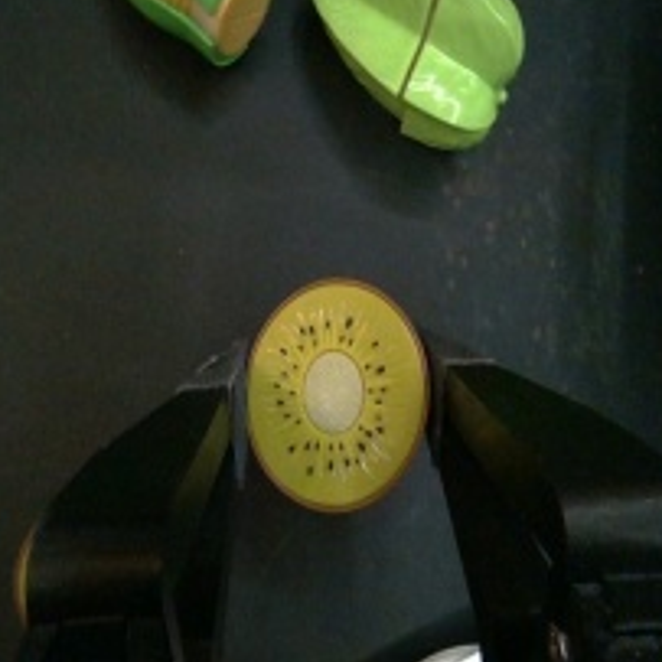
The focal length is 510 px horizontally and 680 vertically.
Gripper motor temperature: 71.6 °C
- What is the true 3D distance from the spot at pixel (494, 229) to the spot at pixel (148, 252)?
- 4.6 inches
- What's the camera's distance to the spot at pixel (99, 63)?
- 6.5 inches
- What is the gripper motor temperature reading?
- 71.6 °C
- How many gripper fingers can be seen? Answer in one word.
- Two
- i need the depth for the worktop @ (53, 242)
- 6.3 inches
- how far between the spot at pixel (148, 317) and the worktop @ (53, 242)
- 1.4 inches
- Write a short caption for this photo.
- Gripper holding a toy kiwi half
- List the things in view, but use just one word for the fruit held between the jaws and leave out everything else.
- Kiwi
